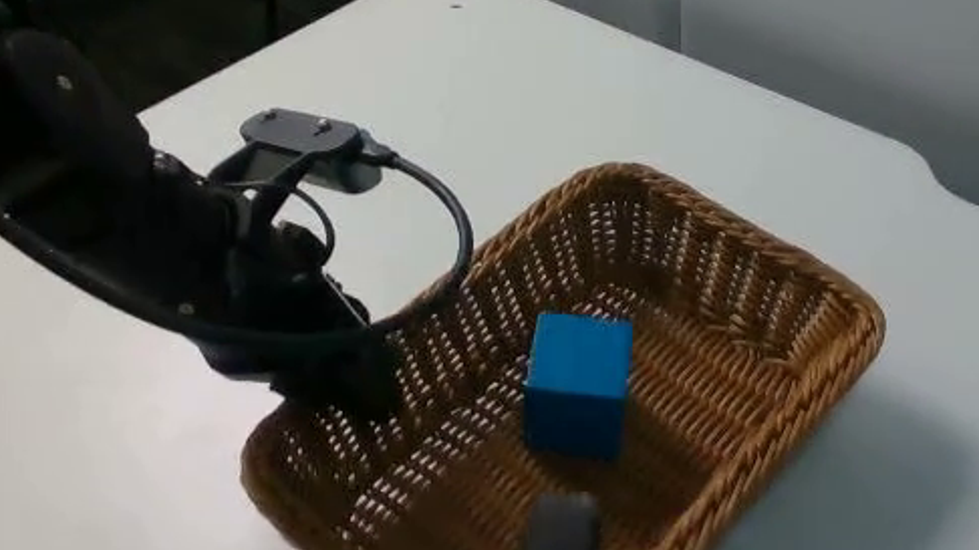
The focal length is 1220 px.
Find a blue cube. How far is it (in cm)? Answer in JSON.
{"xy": [581, 381], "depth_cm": 61.4}
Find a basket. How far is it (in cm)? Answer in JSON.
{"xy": [778, 319], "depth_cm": 68.0}
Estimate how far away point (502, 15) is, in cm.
104.0
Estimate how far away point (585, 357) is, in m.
0.63
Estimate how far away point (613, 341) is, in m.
0.64
